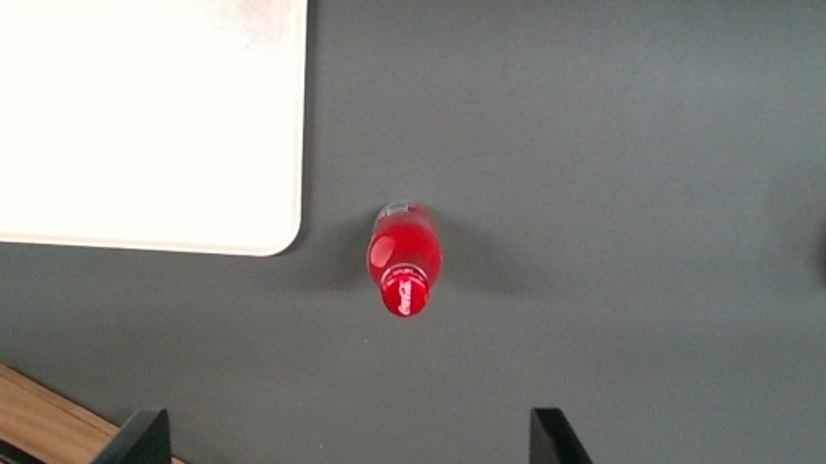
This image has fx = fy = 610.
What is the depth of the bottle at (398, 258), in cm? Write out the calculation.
Actual size ~ 4.8 cm
Endpoints: (368, 258), (441, 258)
Size in pixels = 441 - 368 = 73 px
Distance from the camera = focal length * actual size / size in pixels = 610 * 4.8 / 73 = 40.1 cm
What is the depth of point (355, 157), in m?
0.523
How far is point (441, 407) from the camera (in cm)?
56.2
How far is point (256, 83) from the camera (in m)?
0.512
